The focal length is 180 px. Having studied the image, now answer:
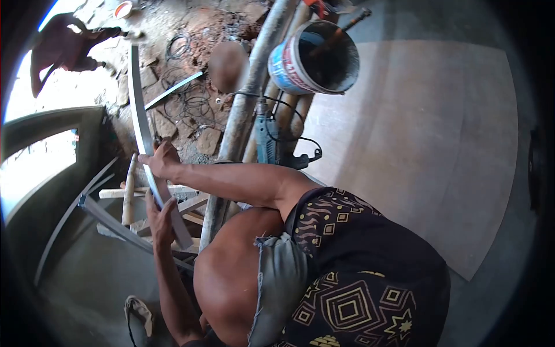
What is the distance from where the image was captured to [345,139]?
44.13 inches

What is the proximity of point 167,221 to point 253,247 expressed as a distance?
29.5 cm

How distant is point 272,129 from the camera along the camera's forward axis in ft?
1.528

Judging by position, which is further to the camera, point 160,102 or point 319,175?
point 160,102

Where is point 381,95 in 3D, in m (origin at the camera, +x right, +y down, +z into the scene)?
(0.711, -0.477, 0.907)

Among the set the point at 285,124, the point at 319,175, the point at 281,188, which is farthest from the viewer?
the point at 319,175

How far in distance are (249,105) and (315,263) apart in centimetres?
43.6

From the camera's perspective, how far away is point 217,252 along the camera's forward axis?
0.168 metres

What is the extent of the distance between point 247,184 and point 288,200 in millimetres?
78

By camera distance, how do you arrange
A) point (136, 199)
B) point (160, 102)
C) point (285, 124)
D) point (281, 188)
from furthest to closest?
point (160, 102) → point (136, 199) → point (285, 124) → point (281, 188)

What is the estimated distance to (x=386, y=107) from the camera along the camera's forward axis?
87.2 cm

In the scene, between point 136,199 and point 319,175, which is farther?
point 319,175

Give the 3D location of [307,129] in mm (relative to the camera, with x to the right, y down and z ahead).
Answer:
(304, -336, 1425)

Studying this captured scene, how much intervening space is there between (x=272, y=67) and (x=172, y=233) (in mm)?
507

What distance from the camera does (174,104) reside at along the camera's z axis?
1.572 meters

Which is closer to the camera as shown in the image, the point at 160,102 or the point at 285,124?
the point at 285,124

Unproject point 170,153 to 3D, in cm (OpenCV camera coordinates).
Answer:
(-23.7, -3.8, 36.6)

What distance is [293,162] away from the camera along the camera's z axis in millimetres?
542

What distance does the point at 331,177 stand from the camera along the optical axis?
1201mm

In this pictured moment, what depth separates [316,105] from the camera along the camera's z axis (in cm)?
133.9

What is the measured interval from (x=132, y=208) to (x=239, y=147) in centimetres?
70.0

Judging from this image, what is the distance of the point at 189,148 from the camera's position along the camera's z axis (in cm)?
184.1

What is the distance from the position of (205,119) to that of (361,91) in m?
1.526
